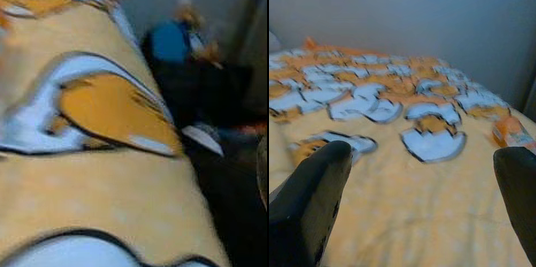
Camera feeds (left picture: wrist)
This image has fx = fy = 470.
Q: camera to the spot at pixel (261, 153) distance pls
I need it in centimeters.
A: 11.0 centimeters.
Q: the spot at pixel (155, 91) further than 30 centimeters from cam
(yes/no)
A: Yes.
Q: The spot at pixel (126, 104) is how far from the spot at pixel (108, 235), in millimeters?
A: 154 millimeters.
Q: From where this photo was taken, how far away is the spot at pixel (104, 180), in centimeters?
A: 32.9 centimeters.
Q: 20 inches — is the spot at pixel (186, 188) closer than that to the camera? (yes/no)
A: Yes.
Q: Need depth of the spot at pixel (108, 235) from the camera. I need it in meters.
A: 0.293 meters.
